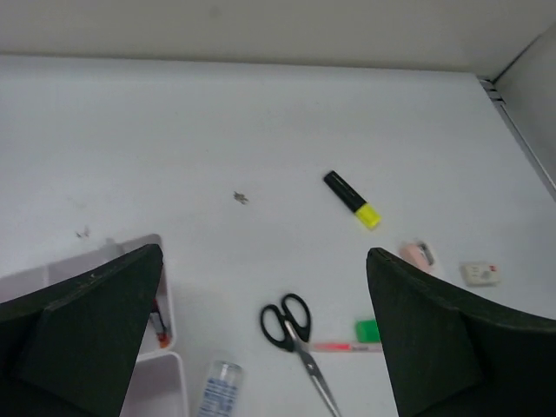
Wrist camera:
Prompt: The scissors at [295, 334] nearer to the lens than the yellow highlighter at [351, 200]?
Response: Yes.

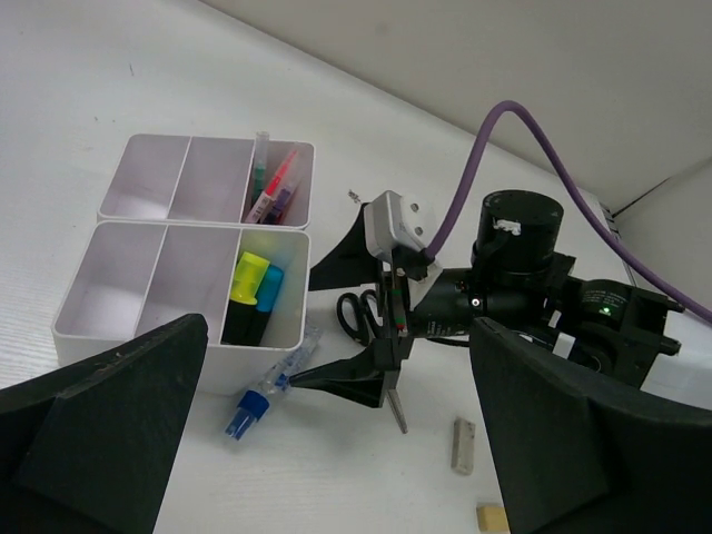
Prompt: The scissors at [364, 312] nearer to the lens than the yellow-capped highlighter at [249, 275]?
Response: No.

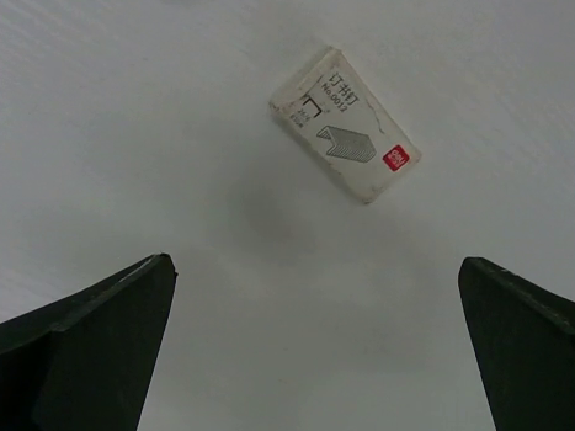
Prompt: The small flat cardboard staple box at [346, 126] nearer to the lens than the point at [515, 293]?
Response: No.

